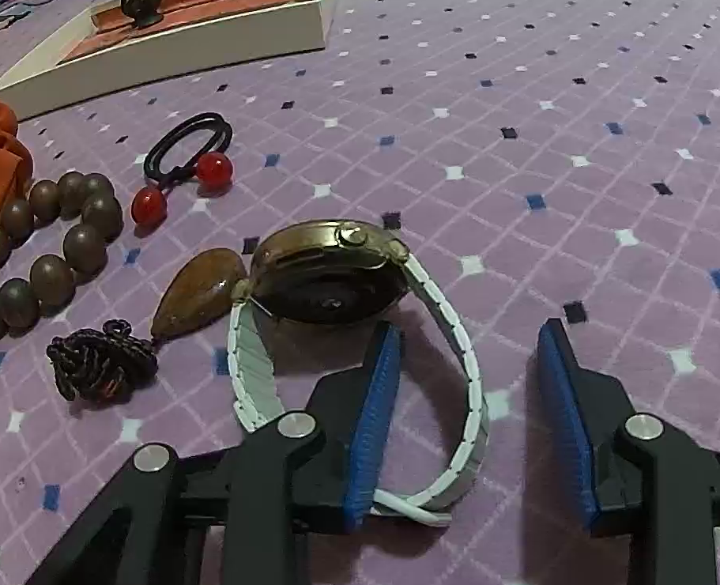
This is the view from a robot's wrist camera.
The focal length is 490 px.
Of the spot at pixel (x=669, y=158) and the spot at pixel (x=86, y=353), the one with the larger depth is the spot at pixel (x=669, y=158).
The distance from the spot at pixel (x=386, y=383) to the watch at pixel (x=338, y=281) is thirty-three millimetres.
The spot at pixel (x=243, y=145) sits two hundred twenty-seven millimetres from the camera.
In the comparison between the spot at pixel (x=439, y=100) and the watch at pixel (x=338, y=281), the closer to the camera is the watch at pixel (x=338, y=281).
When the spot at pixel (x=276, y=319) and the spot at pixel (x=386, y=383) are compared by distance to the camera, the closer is the spot at pixel (x=386, y=383).
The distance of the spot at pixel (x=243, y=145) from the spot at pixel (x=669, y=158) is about one hundred ninety-eight millimetres.
